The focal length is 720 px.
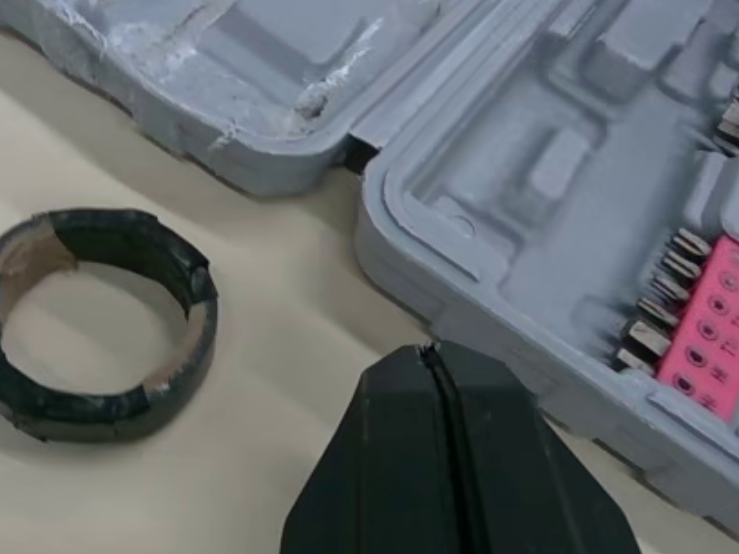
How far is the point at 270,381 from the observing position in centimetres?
12.8

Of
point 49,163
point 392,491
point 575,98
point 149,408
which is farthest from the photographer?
point 575,98

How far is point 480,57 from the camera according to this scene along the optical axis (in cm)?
16.7

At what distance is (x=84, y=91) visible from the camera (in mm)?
153

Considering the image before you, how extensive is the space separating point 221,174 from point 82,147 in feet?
0.098

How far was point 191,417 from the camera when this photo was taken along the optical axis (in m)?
0.122

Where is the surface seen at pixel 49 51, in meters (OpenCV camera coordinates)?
(-0.066, -0.047, 0.148)

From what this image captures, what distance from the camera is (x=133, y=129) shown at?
0.151 m

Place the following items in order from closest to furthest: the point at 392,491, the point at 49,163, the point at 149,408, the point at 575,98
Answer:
the point at 392,491
the point at 149,408
the point at 49,163
the point at 575,98

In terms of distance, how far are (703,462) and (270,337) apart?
80mm

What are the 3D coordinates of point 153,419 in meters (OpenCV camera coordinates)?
(-0.036, 0.023, 0.116)

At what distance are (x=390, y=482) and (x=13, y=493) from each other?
0.075 meters

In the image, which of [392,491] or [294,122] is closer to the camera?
[392,491]

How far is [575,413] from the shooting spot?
0.434ft

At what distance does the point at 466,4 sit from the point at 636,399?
0.107 meters

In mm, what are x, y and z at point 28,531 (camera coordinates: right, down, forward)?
(-53, 39, 108)

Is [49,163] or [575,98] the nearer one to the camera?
[49,163]

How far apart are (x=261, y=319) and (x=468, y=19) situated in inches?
3.69

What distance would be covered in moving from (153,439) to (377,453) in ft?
0.211

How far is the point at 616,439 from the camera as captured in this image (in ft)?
0.426

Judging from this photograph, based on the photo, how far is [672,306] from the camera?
149mm

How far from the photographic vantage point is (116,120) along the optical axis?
152 millimetres
